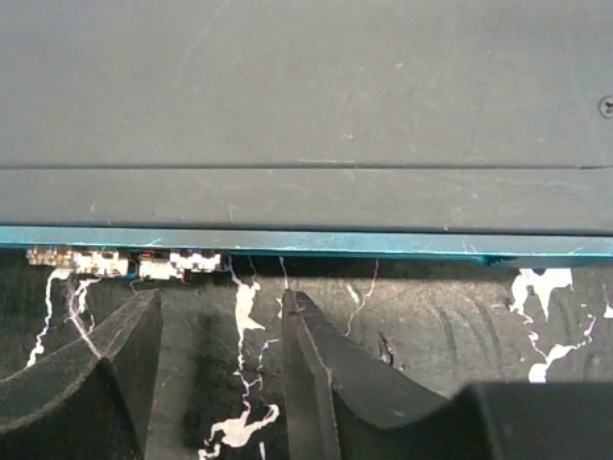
How distant is pixel column 193, row 239 from pixel column 8, row 349? Report lengths in millimetres. No need to be exact.
Answer:
94 millimetres
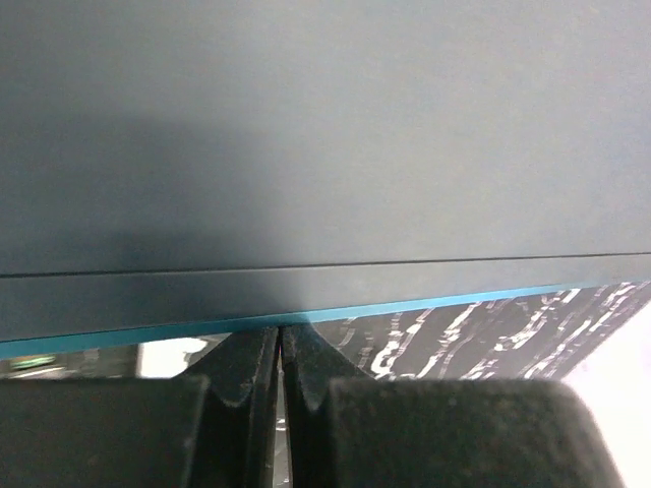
How distant is pixel column 511, row 63 from pixel column 254, row 28? Report lengths in millimetres. No need to be exact.
Answer:
60 millimetres
